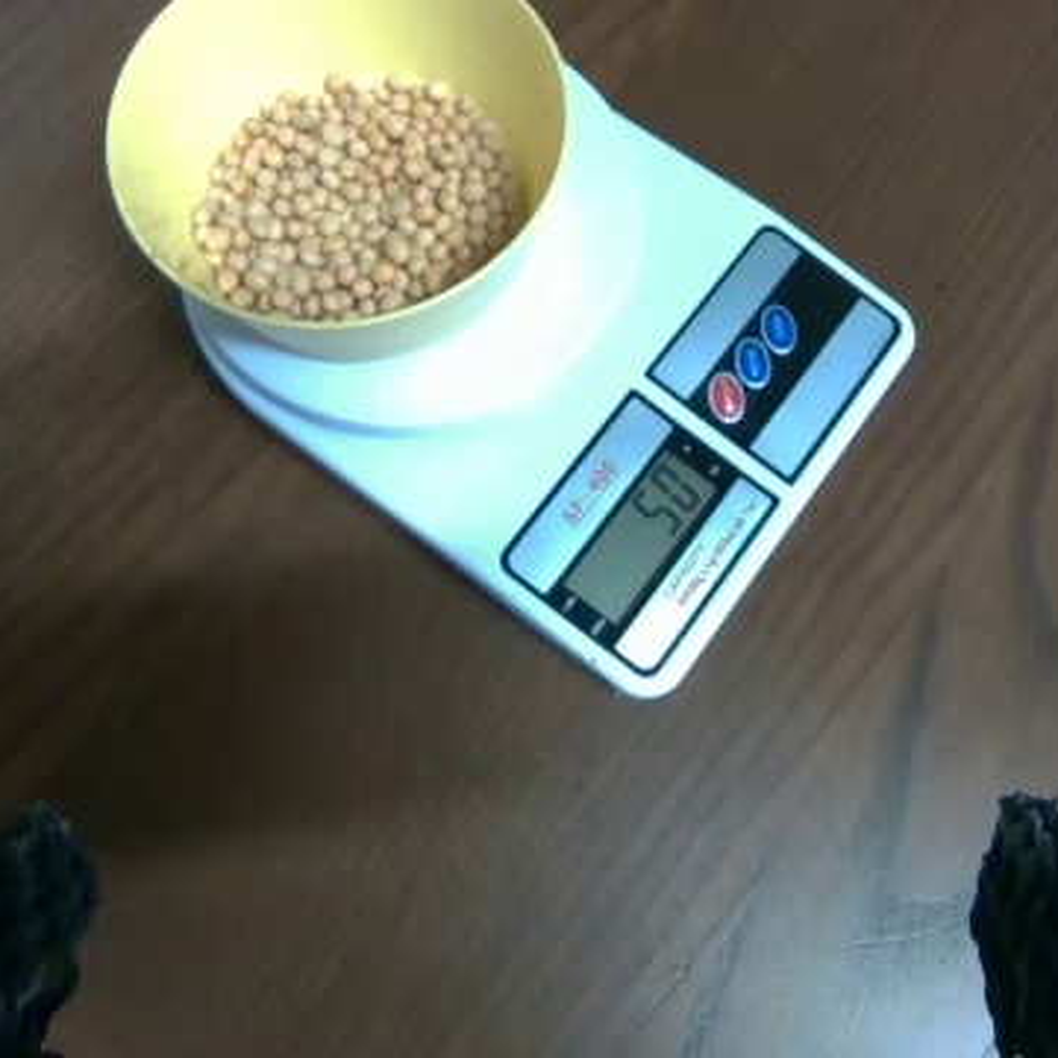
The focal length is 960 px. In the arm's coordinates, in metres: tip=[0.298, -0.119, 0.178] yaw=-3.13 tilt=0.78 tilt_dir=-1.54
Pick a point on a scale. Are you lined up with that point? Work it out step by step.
Scale: at (865, 330)
Going straight down, the gripper lands at: (551, 857)
Gap right in the image ≈ 0.098 m
Gap up in the image ≈ 0.156 m
Image right, in the arm's axes = (cos(yaw), sin(yaw)) = (cos(-3.13), sin(-3.13)) = (-1.000, -0.012)
Image up, in the arm's axes = (-sin(yaw), cos(yaw)) = (0.012, -1.000)
Move = gap right * image right + gap up * image up = 0.098 * (-1.000, -0.012) + 0.156 * (0.012, -1.000) = (-0.096, -0.157) m
Goal = tip + move = (0.298, -0.119) + (-0.096, -0.157) = (0.202, -0.276) m
Length of the move = sqrt((-0.096)^2 + (-0.157)^2) = 0.184 m
Lined up (within 0.02 m)? 0.184 >= 0.02, so no
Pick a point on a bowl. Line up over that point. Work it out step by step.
Bowl: at (154, 127)
Going straight down, the gripper lands at: (551, 857)
Gap right in the image ≈ -0.108 m
Gap up in the image ≈ 0.187 m
Image right, in the arm's axes = (cos(yaw), sin(yaw)) = (cos(-3.13), sin(-3.13)) = (-1.000, -0.012)
Image up, in the arm's axes = (-sin(yaw), cos(yaw)) = (0.012, -1.000)
Move = gap right * image right + gap up * image up = -0.108 * (-1.000, -0.012) + 0.187 * (0.012, -1.000) = (0.110, -0.186) m
Goal = tip + move = (0.298, -0.119) + (0.110, -0.186) = (0.408, -0.305) m
Length of the move = sqrt(0.110^2 + (-0.186)^2) = 0.216 m
Lined up to begin with (within 0.02 m)? 0.216 >= 0.02, so no
